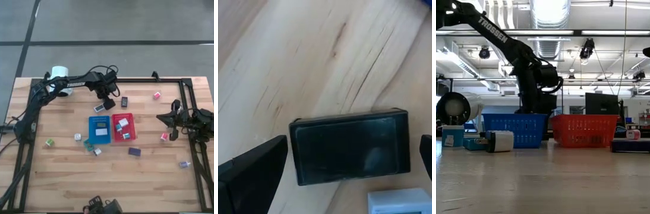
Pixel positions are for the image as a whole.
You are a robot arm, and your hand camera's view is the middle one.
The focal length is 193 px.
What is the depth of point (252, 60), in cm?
10.4
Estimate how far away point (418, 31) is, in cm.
10.6
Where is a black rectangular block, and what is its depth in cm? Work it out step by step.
Location: (349, 147)
Edge pixels: (293, 153), (409, 140)
Size in pixels = √((409 − 293)² + (153 − 140)²) = 117 px
Physical size ≈ 5.9 cm
Depth = focal length × physical size / size in pixels = 193 × 5.9 / 117 = 9.7 cm
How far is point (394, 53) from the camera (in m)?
0.107
